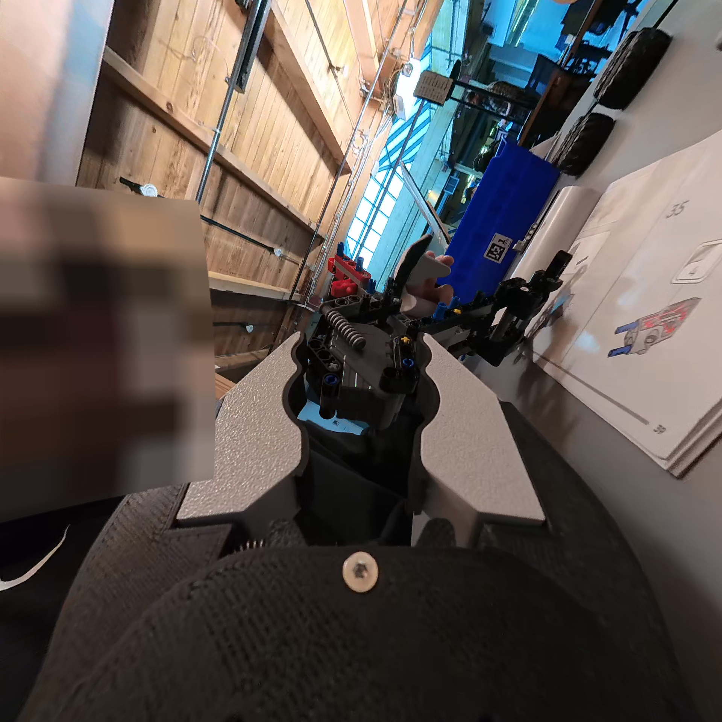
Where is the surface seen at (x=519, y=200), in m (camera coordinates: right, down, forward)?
(0.248, -0.250, 0.472)

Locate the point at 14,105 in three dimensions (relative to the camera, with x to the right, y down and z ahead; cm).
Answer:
(-148.7, -109.9, 130.1)

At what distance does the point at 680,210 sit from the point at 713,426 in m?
0.11

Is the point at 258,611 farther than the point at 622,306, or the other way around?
the point at 622,306

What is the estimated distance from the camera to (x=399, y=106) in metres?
4.77

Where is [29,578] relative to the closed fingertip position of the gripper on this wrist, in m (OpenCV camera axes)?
(-0.248, 0.177, 0.073)

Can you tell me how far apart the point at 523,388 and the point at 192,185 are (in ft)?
12.42

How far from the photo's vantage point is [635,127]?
0.24 metres

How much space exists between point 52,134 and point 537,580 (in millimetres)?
2224

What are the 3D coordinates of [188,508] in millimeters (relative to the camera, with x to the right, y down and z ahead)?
(-36, 31, 62)

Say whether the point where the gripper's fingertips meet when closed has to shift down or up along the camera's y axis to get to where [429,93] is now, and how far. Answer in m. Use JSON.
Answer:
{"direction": "up", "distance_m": 2.587}

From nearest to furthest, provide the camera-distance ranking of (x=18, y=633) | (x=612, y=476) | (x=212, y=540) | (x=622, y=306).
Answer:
(x=212, y=540)
(x=612, y=476)
(x=622, y=306)
(x=18, y=633)

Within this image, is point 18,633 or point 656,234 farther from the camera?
point 18,633

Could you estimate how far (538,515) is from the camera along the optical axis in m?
0.06

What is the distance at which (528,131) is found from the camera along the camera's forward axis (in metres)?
2.65

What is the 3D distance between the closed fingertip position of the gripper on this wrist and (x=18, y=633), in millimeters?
306

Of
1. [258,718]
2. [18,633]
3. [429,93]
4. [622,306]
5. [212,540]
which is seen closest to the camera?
[258,718]

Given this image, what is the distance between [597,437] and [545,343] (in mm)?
100

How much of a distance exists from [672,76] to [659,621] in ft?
1.17

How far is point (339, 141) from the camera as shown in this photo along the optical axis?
451.6 cm

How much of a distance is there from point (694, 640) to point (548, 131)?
417.6 centimetres

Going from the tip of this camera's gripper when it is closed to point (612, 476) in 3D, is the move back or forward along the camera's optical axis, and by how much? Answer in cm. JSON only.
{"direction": "back", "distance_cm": 5.0}

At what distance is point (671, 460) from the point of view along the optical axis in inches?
3.32

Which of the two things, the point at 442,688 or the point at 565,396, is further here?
the point at 565,396

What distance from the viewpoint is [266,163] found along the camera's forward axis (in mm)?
3761

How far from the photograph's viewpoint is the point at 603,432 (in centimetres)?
11.6

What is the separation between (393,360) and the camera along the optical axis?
0.14 meters
